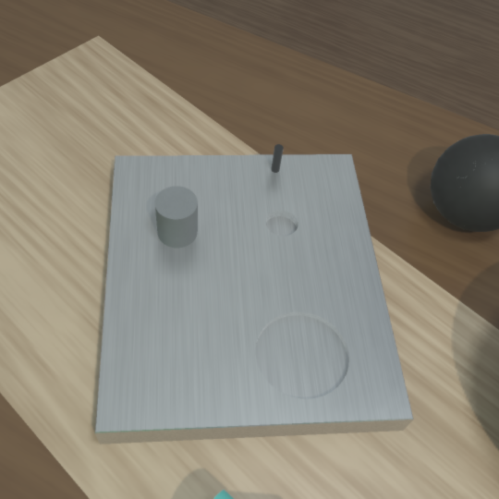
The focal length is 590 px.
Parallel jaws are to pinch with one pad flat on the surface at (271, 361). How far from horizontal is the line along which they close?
90 degrees
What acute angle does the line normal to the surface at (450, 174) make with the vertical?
63 degrees
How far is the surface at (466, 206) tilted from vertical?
11 degrees
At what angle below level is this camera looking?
55 degrees
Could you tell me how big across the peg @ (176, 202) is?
2.6 cm
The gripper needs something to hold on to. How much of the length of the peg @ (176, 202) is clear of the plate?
3.0 cm
